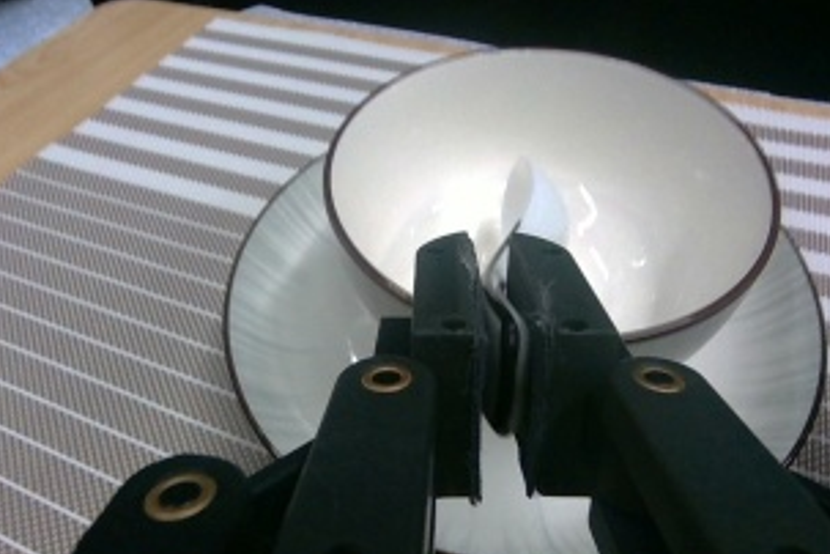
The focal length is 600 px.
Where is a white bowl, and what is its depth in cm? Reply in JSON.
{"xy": [656, 171], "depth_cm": 18.0}
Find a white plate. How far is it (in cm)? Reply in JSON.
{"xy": [310, 305], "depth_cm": 20.2}
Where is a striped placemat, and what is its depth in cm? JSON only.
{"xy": [39, 363], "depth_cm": 21.0}
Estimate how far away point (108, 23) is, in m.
0.385
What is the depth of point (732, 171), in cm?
15.8
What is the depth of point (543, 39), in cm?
115.3
